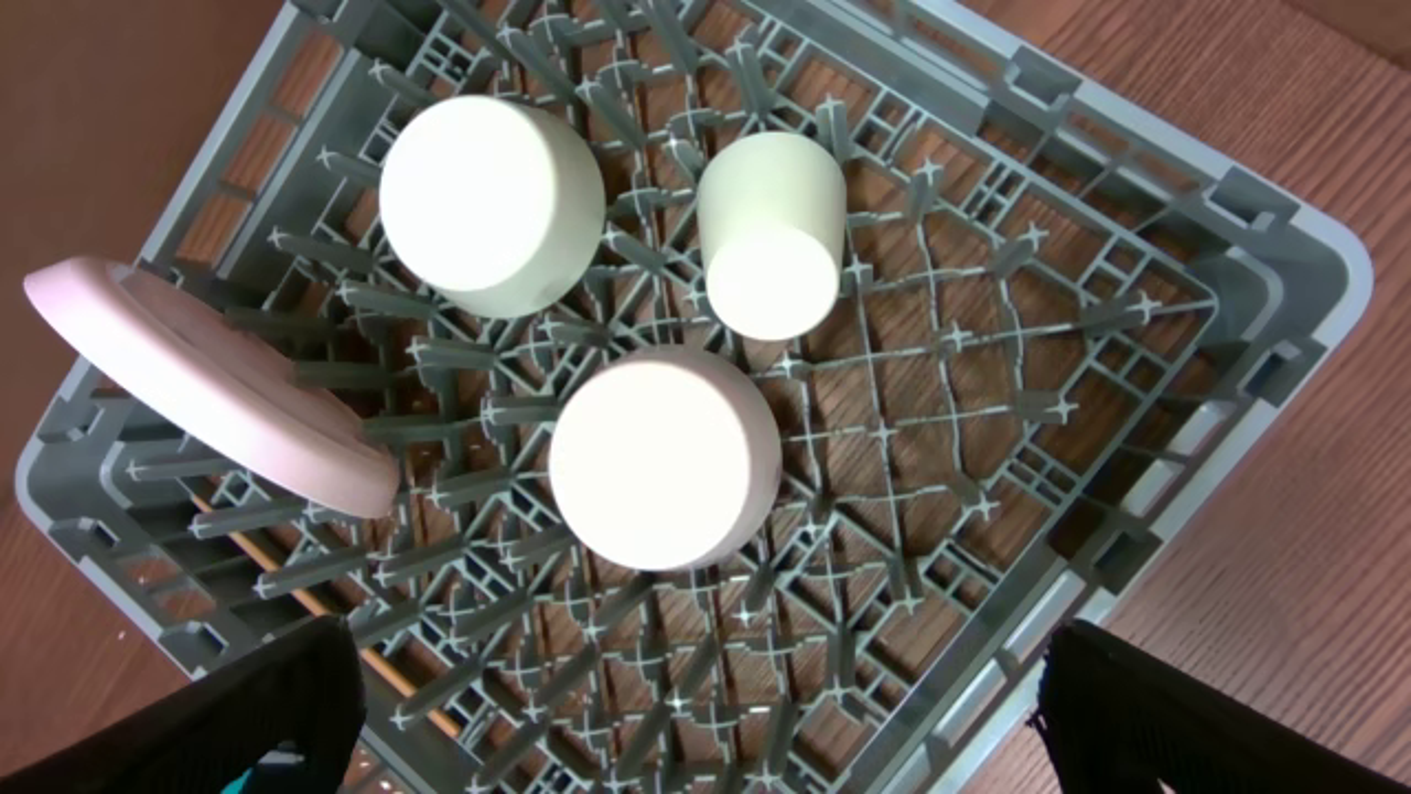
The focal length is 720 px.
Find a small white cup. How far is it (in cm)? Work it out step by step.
Pixel: (492, 201)
Edges: (399, 134), (586, 267)
Span in pixels = √((586 − 399)² + (267 − 134)²) = 229 px
True span ≈ 11.4 cm
Distance = focal length × true span / span in pixels = 720 × 11.4 / 229 = 35.8 cm
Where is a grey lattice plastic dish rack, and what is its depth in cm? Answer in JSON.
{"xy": [1125, 360], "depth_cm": 36.6}
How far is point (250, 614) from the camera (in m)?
0.433
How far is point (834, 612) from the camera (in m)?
0.396
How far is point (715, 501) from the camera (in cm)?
33.1
